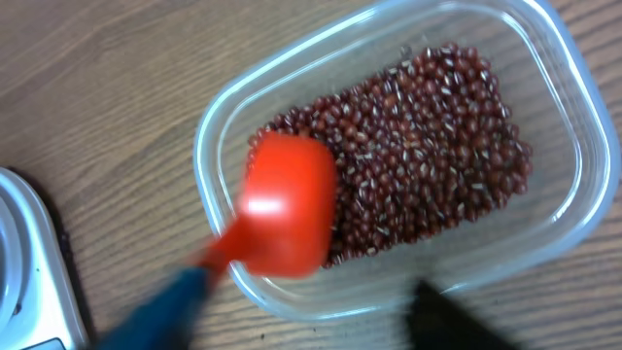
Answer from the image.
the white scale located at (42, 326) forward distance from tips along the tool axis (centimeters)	10
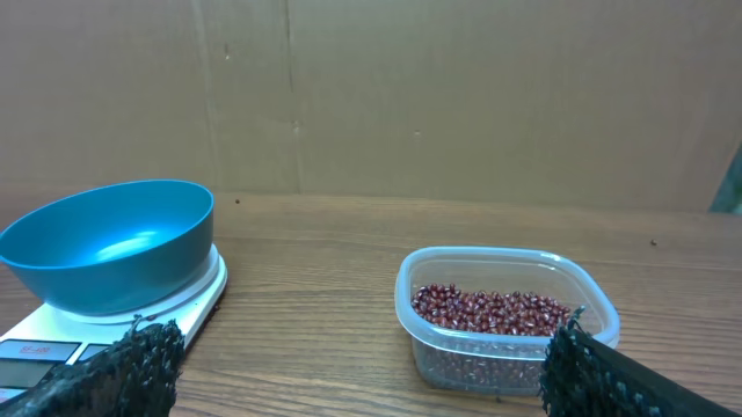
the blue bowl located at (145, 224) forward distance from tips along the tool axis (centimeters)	30
